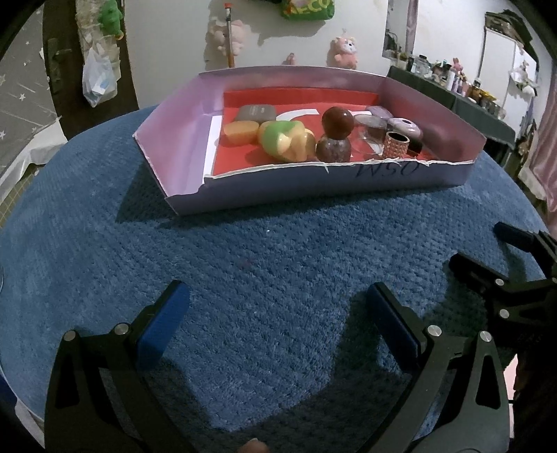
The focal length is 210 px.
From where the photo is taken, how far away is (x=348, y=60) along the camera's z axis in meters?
1.049

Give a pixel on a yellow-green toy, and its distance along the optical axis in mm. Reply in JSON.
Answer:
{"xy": [283, 139], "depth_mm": 162}

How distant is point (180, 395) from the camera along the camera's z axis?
7.1 centimetres

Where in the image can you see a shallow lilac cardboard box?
[181,194]

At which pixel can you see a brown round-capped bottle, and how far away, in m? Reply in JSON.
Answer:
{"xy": [335, 138], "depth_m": 0.158}

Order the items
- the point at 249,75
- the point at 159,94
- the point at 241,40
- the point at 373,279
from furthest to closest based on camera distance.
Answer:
the point at 159,94 → the point at 241,40 → the point at 249,75 → the point at 373,279

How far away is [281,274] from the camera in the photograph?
12.0cm

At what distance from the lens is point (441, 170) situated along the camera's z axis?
149 mm

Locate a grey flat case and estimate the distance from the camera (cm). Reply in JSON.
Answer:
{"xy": [257, 112], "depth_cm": 23.4}

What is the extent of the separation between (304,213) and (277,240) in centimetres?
3.1

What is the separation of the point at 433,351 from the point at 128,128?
0.447m

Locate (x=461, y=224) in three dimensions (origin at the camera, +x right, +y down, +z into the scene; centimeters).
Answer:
(17.2, 0.2, 14.4)

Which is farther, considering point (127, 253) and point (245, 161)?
point (245, 161)

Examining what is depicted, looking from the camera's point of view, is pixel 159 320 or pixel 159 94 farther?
pixel 159 94

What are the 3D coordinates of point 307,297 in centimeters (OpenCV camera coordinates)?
(1.7, 4.0, 11.0)

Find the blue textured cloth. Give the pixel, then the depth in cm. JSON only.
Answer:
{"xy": [260, 271], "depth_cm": 12.1}

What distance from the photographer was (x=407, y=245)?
0.434 ft

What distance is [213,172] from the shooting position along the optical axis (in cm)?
18.0

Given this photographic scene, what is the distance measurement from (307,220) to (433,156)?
207mm

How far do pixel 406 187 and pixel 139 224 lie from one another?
228 millimetres

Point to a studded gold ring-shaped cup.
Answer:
(395, 143)

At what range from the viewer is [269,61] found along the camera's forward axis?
1.096 metres

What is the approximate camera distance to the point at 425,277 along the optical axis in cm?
11.5
